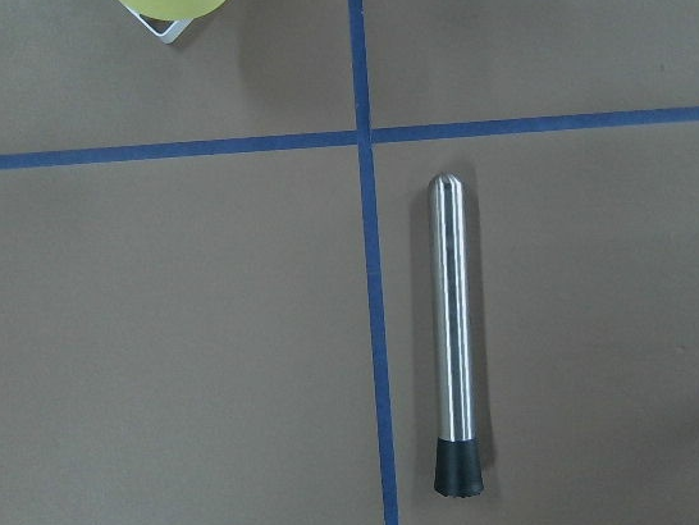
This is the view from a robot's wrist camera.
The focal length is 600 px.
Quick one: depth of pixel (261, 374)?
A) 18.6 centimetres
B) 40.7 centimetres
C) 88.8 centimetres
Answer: B
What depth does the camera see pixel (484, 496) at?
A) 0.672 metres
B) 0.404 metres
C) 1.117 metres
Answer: B
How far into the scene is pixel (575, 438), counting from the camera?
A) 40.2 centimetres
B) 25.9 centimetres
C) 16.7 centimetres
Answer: A
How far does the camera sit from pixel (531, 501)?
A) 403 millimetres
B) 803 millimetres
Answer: A
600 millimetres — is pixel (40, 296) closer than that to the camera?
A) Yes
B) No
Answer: A
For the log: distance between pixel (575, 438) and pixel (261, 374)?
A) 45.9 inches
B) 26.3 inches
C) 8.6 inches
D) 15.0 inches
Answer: C
